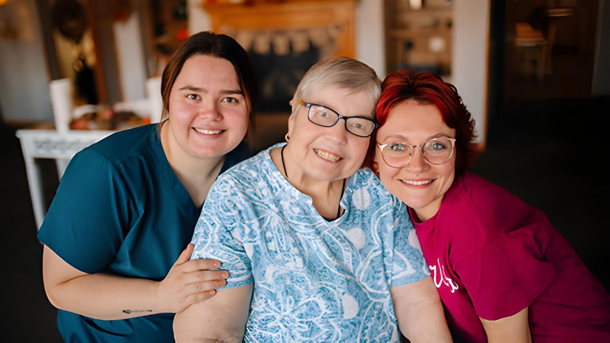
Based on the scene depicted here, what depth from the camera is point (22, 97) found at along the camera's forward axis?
8.92 ft

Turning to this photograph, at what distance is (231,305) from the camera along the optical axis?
2.85ft

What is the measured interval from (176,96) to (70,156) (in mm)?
1181

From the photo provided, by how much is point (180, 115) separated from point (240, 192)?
265mm

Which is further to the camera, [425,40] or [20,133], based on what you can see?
[425,40]

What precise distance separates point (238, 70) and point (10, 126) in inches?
70.0

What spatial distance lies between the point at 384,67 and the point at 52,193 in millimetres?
3337

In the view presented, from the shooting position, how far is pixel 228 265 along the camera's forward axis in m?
0.86

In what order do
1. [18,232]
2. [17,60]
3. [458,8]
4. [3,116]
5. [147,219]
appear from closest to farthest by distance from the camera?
[147,219], [18,232], [3,116], [17,60], [458,8]

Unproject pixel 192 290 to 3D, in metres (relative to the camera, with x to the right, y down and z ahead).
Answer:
(-0.22, 0.23, 0.88)

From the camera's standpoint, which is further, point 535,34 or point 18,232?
point 18,232

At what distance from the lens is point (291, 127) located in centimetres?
93

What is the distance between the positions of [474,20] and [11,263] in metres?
3.80

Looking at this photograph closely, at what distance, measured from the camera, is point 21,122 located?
92.4 inches

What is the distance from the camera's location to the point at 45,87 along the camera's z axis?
10.5 ft

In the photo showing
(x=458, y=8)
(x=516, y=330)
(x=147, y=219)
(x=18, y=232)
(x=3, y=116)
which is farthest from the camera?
(x=458, y=8)

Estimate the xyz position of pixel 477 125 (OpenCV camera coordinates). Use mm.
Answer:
(1283, -341, 3363)

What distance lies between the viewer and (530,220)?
2.93 feet

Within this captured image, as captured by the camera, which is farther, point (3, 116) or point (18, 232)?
point (3, 116)

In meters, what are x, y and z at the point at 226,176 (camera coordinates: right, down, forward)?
(-0.16, 0.01, 0.90)

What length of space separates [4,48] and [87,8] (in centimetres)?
138

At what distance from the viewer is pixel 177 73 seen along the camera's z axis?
40.1 inches

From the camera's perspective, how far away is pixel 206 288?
0.85 m
